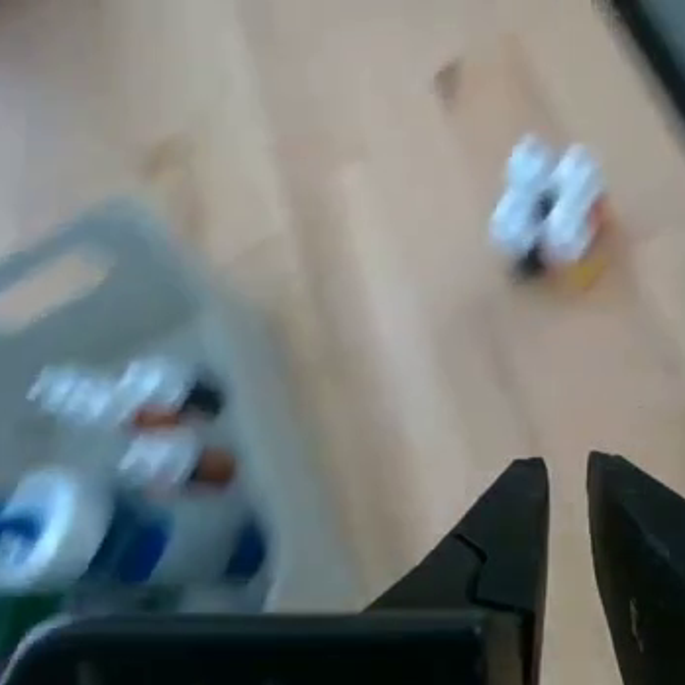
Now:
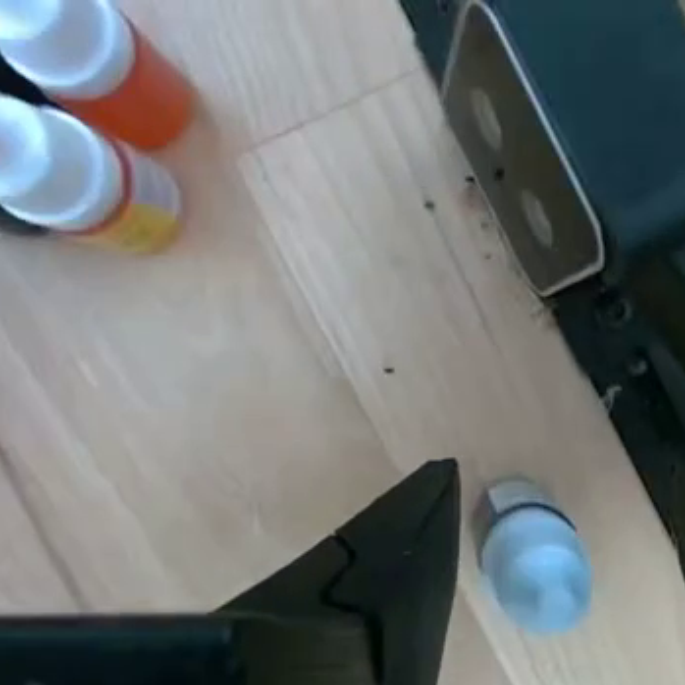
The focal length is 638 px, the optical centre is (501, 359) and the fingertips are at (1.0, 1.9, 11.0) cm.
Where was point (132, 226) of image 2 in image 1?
[584, 271]
